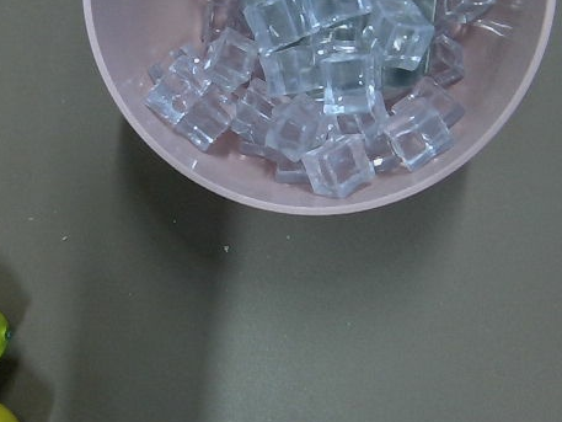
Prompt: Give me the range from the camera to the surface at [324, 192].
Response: 26.5 cm

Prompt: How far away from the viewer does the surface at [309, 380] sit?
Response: 34.6 cm

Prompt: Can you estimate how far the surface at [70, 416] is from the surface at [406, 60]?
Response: 28.2 cm

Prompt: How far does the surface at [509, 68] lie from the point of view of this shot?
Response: 25.6 cm

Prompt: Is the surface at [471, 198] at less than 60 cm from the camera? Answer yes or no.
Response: yes

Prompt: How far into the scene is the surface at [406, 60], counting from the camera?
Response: 25.0 cm

